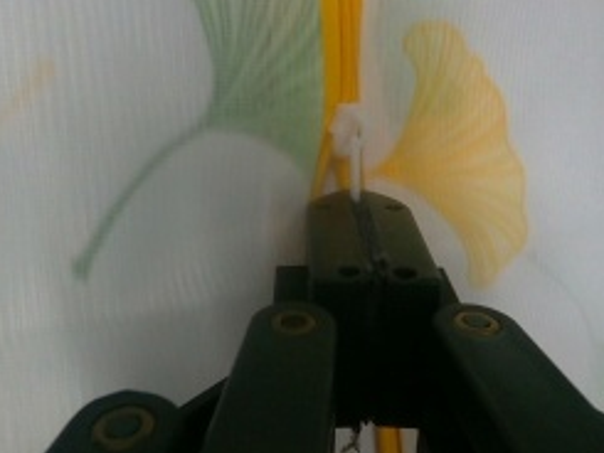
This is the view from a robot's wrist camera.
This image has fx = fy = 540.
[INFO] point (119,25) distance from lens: 10 cm
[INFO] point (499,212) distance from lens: 13 cm
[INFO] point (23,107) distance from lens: 10 cm
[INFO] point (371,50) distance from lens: 11 cm
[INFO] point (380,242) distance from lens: 9 cm
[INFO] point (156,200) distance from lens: 11 cm
